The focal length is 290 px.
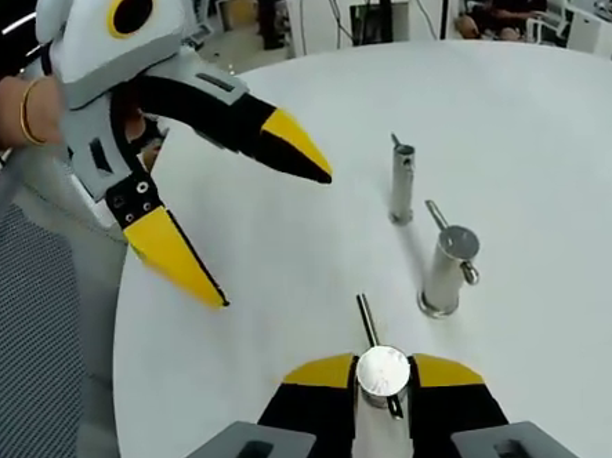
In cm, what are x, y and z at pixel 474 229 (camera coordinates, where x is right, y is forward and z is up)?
(12.2, 18.9, -0.1)

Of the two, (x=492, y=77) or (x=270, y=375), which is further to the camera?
(x=492, y=77)

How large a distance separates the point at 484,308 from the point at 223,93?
20.1 cm

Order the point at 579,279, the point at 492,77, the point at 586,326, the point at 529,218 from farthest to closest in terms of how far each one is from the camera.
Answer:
the point at 492,77
the point at 529,218
the point at 579,279
the point at 586,326

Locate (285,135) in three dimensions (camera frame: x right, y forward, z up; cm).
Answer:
(-1.2, 14.5, 4.7)

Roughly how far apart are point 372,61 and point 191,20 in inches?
159.91

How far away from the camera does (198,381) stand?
0.17 metres

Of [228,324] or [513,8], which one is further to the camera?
[513,8]

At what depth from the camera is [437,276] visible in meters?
0.13

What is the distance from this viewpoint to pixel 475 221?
0.632 ft

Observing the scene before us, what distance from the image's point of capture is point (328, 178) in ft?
0.51

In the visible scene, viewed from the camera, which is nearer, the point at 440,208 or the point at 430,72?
the point at 440,208

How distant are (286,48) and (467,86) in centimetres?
325.4

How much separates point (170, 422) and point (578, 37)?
3.77 metres

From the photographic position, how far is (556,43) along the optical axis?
6.087 ft

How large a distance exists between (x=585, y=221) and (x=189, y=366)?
331 millimetres

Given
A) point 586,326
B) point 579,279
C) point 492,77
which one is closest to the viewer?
point 586,326

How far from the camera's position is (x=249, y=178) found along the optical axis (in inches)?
10.91

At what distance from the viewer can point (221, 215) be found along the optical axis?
25.4 cm

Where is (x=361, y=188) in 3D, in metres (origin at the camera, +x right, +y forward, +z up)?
(0.045, 0.238, 0.034)

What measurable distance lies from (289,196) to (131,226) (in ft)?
0.52

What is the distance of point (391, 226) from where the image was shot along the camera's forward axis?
0.681ft

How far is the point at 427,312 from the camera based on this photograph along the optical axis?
0.524ft
